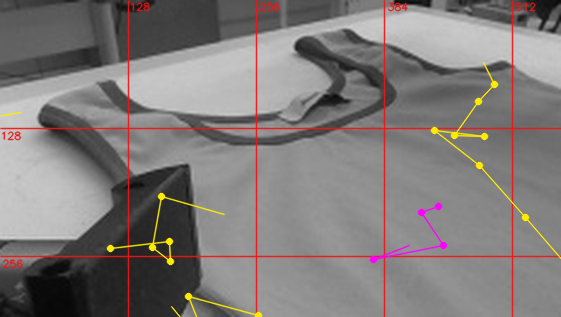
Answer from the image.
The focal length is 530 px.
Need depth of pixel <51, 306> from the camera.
0.069 meters
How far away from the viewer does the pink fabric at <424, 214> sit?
0.238 meters
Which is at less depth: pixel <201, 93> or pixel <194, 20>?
pixel <201, 93>
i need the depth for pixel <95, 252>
0.074 meters
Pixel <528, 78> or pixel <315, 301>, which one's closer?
pixel <315, 301>
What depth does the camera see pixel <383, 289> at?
0.193 meters
